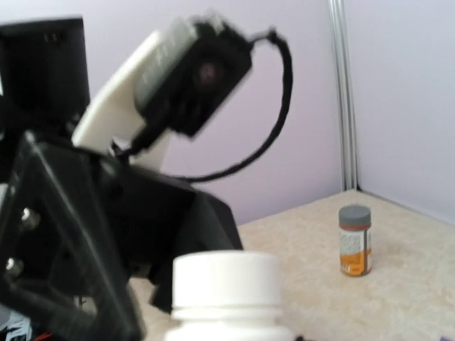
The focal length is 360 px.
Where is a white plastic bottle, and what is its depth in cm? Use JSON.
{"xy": [225, 290], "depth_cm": 7.9}
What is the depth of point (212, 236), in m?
0.173
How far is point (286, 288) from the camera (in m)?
0.565
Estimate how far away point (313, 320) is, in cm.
48.0
